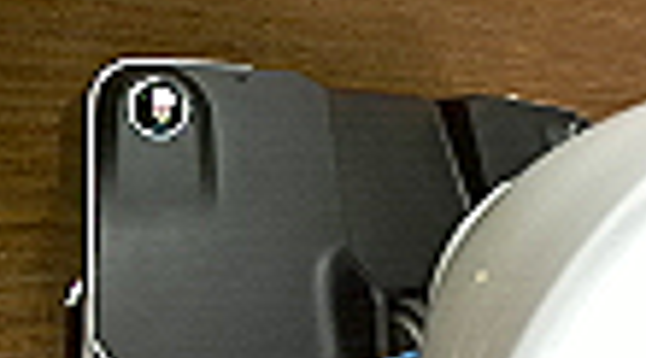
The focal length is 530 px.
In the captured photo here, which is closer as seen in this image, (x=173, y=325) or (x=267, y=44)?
(x=173, y=325)

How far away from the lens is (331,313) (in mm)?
458

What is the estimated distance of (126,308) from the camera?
40.8cm

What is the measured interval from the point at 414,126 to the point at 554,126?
0.198 metres

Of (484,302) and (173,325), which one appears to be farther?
(173,325)

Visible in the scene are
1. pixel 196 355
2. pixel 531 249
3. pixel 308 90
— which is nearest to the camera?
pixel 531 249

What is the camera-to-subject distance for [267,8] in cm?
72.0

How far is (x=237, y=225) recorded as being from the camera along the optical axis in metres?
0.464

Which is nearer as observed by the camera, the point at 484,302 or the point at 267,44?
the point at 484,302

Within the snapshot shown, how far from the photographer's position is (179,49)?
618 mm

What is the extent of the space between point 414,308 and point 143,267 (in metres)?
0.217

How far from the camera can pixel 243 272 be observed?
17.75 inches

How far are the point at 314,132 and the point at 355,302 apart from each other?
0.573 feet

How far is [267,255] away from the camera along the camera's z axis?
46.3 cm

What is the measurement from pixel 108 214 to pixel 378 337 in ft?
0.781

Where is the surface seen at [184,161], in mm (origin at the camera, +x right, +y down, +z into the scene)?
(-120, -15, 467)

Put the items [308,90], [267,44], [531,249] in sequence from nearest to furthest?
[531,249] < [308,90] < [267,44]

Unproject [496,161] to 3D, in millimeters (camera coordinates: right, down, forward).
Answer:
(206, -21, 628)

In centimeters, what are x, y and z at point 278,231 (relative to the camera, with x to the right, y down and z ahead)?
(-3.9, 4.7, 47.6)

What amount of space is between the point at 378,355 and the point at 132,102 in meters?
0.297

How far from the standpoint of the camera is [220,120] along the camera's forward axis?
494 millimetres

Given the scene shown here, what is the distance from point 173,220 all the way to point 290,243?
0.337 ft

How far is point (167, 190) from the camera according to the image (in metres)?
0.453
